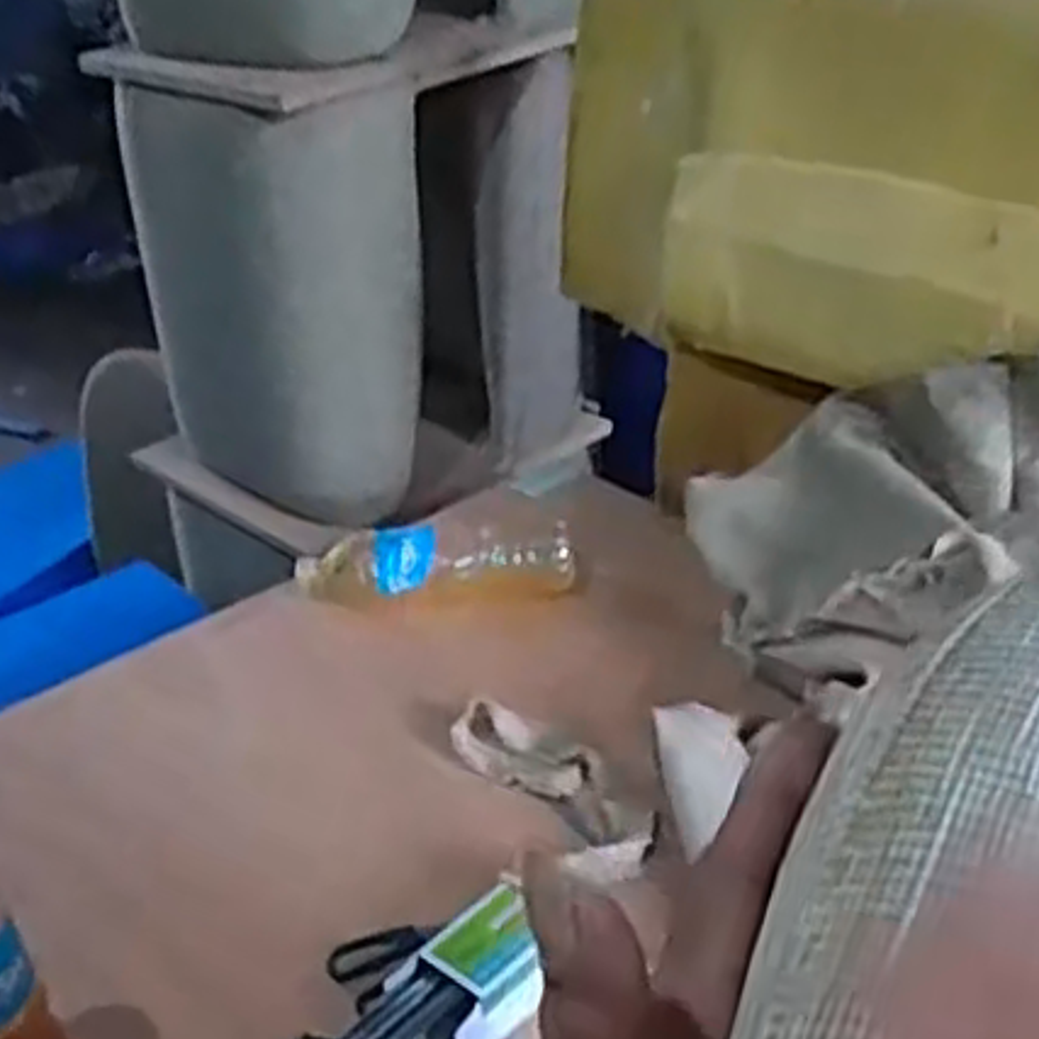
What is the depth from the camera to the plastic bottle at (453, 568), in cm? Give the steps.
Opposite edges: (295, 568), (576, 561)
Actual size across the line of sight ≈ 27.8 cm
Size in the image = sqrt((576 - 295)^2 + (568 - 561)^2) = 281 px
Focal length ≈ 1350 px
Depth = focal length * actual size / size in the image = 1350 * 27.8 / 281 = 133.6 cm
